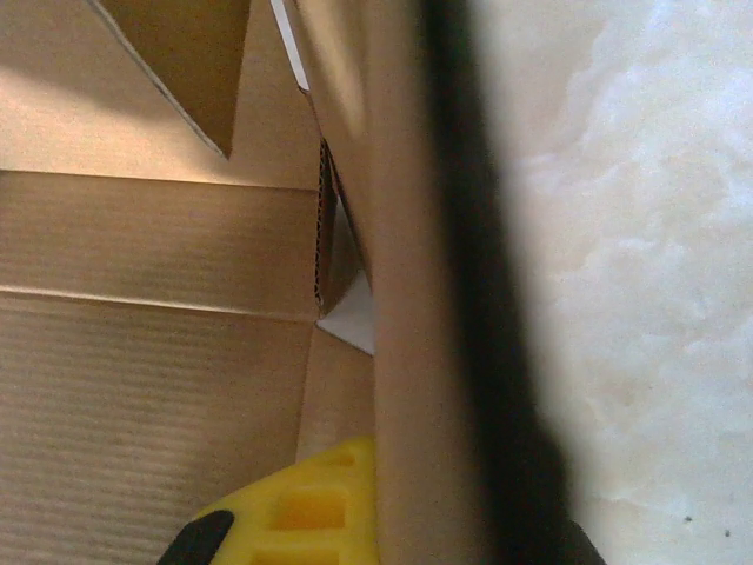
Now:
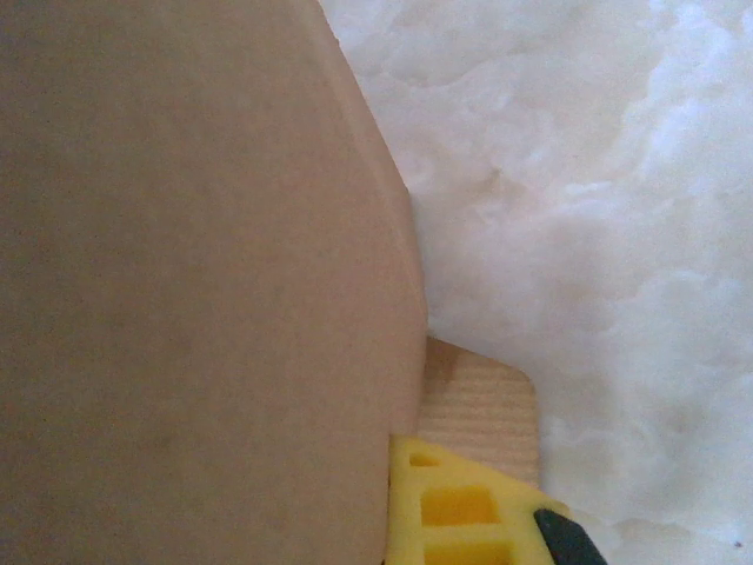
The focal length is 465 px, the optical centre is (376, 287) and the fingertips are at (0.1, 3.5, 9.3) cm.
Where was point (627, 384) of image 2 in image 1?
[575, 357]
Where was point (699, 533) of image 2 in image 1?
[651, 508]
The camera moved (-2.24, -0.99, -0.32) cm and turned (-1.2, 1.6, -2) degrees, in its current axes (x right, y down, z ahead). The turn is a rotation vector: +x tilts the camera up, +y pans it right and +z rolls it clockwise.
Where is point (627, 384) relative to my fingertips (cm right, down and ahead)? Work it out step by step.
Match in image 1: (575, 357)
Lens distortion: small
With the camera's turn undone = (575, 357) rotated by (1.2, -1.6, 2) degrees = (557, 353)
Shift in x = 557 − 627 = -70 px
Pixels from centre = 557 − 376 = 181 px
Depth = (focal length × move right − pixels from centre × move ahead) ÷ shift = (465 × (-2.24) − 181 × (-0.32)) ÷ (-70) = (-1041.6 − (-57.92)) ÷ (-70) = -983.68 ÷ (-70) = 14.1 cm
Right of the camera = (x − centre x) × depth ÷ focal length = (627 − 376) × 14.1 ÷ 465 = 7.6 cm
Down from the camera = (y − centre y) × depth ÷ focal length = (384 − 287) × 14.1 ÷ 465 = 2.9 cm
Offset = (right, down, depth) − fingertips = (7.6, 2.9, 14.1) − (0.1, 3.5, 9.3) = (7.5, -0.6, 4.8) cm
Between the fingers? no
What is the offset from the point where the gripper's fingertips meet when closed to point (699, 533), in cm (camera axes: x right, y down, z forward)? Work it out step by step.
Match in image 1: (651, 508)
Lens distortion: small
With the camera's turn undone = (651, 508) rotated by (1.2, -1.6, 2) degrees = (624, 502)
Shift in x = 624 − 699 = -75 px
Pixels from centre = 624 − 376 = 248 px
Depth = (focal length × move right − pixels from centre × move ahead) ÷ shift = (465 × (-2.24) − 248 × (-0.32)) ÷ (-75) = (-1041.6 − (-79.36)) ÷ (-75) = -962.24 ÷ (-75) = 12.8 cm
Right of the camera ≈ 9.0 cm
Down from the camera ≈ 6.9 cm
Offset = (right, down, depth) − fingertips = (9.0, 6.9, 12.8) − (0.1, 3.5, 9.3) = (8.9, 3.4, 3.5) cm
Between the fingers? no
